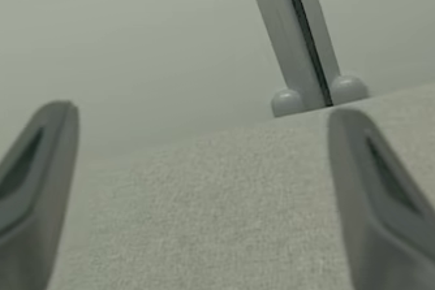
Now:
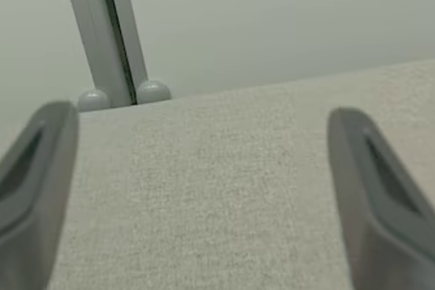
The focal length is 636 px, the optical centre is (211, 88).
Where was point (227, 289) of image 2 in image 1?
out of view
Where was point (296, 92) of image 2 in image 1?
out of view
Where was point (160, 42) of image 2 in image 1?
[350, 35]
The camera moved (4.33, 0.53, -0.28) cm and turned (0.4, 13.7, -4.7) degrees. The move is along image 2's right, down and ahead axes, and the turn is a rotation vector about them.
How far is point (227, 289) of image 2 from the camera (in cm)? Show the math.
Match in image 1: out of view, so can't triangulate
Estimated depth ≈ 25.9 cm
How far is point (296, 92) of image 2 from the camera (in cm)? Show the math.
Match in image 1: out of view, so can't triangulate
Estimated depth ≈ 42.0 cm
